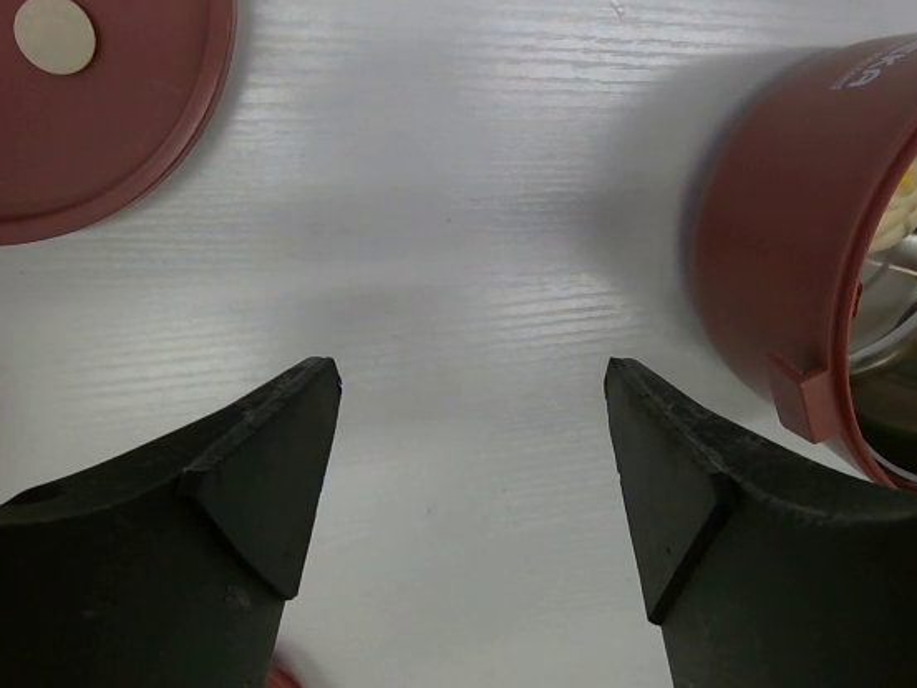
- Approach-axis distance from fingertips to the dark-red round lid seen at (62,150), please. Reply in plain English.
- Depth-wise, along the approach, the dark-red round lid seen at (62,150) lies in front of the fingers by 7.2 centimetres.
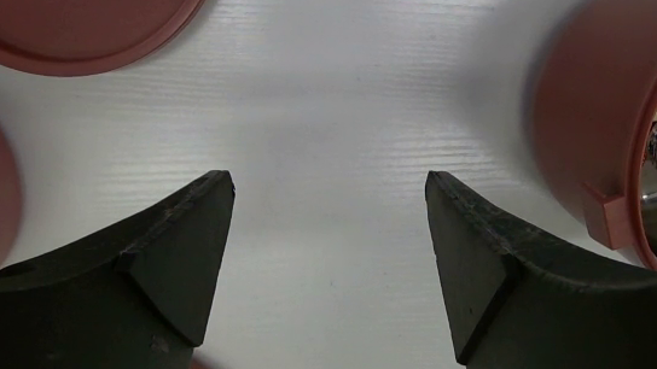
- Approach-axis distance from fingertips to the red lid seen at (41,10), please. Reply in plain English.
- Depth-wise, along the approach, the red lid seen at (41,10) lies in front of the fingers by 9.2 centimetres.
